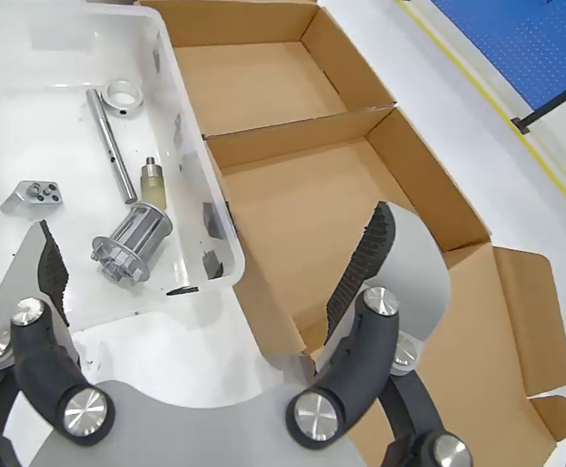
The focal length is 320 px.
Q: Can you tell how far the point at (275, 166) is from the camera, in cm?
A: 41.0 cm
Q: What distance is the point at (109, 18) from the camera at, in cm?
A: 27.2 cm
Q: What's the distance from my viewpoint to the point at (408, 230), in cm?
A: 9.7 cm
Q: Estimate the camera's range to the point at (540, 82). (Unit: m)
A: 2.361 m
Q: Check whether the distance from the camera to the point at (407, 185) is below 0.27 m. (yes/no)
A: no
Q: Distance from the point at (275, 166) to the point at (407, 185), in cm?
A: 21.2 cm
